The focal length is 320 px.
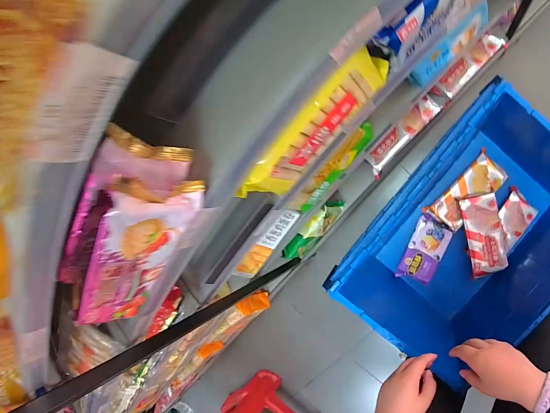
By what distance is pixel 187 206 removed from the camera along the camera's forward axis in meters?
0.278

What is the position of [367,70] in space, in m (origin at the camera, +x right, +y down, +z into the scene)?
(0.097, -0.154, 0.328)

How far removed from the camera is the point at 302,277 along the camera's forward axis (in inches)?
40.61

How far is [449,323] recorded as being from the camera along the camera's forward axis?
2.747 ft

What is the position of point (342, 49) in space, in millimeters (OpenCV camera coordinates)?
(48, -126, 232)

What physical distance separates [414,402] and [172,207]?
0.350m

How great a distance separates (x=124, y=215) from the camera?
22.8 centimetres

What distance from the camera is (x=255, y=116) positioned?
255 millimetres

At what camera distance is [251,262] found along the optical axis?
0.663 m

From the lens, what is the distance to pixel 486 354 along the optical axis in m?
0.291

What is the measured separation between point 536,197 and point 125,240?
3.263 feet

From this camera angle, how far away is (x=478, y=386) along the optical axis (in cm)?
28.9

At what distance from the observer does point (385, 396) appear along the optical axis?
1.094 ft

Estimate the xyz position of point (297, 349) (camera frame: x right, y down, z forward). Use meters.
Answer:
(0.055, 0.500, 1.057)
